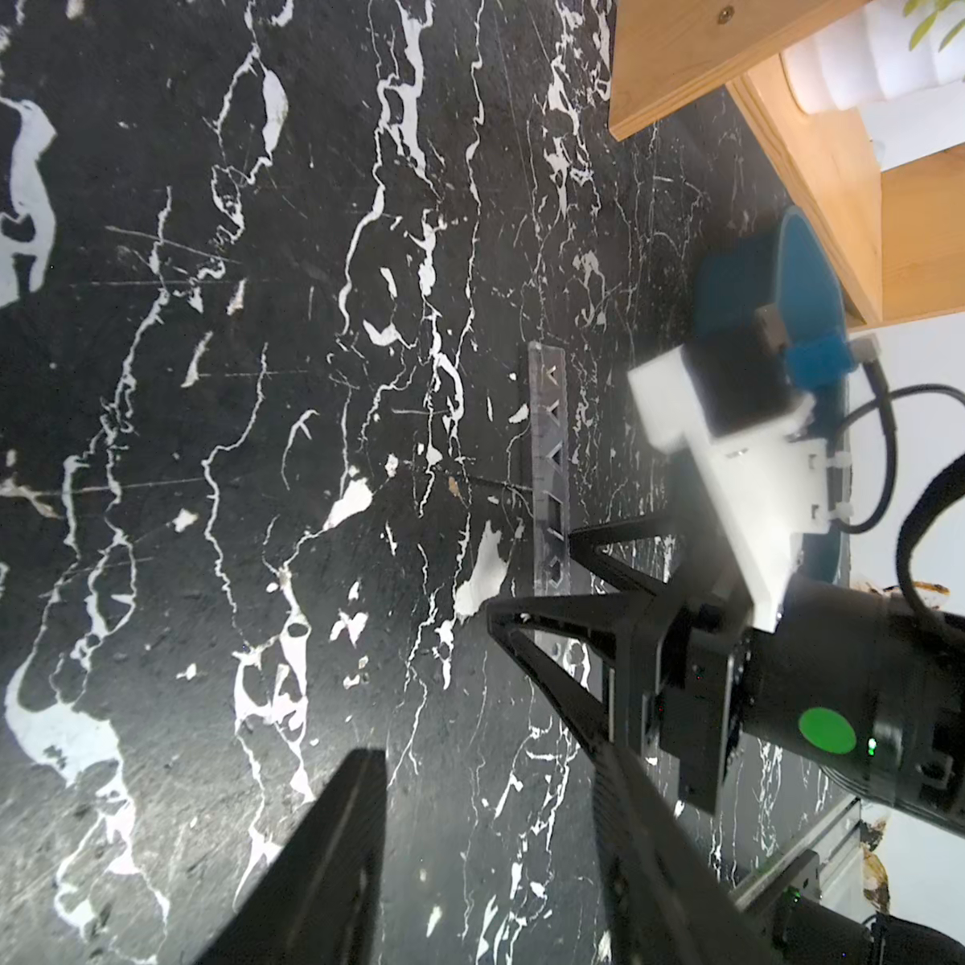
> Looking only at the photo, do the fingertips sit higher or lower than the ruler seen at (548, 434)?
Lower.
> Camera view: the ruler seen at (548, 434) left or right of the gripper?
Right.
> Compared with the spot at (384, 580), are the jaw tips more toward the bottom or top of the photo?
Bottom.
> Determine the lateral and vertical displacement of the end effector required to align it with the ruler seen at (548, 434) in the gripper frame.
27 mm right, 21 mm down.
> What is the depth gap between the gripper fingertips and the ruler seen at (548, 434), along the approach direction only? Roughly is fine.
193 mm.
